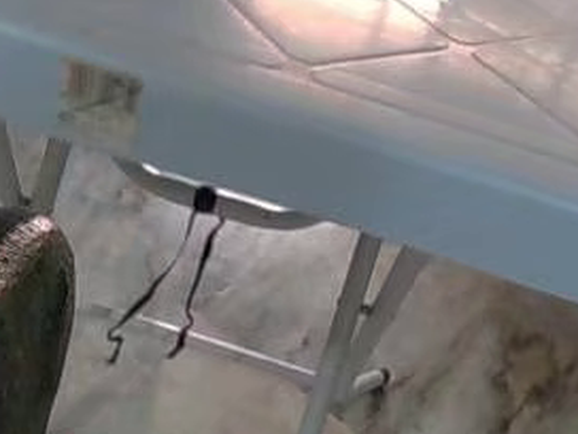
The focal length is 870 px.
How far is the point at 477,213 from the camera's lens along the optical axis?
1.070 feet

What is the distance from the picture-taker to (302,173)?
12.98 inches

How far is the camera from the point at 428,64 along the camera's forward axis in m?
0.405

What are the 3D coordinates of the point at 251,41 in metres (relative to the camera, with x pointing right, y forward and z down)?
(-0.017, 0.375, -0.077)

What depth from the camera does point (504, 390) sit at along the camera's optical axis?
53.94 inches

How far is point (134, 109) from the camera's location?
32.9 centimetres

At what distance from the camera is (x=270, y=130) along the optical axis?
0.325 metres

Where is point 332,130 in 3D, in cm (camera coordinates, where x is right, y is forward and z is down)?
(1.6, 32.4, -3.2)

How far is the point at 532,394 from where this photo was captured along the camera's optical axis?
1385mm

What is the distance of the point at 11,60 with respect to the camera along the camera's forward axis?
330 mm

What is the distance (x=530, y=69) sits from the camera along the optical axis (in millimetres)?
441

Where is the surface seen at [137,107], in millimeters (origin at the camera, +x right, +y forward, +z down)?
(-58, 328, -42)

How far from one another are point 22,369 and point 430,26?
1.329 ft
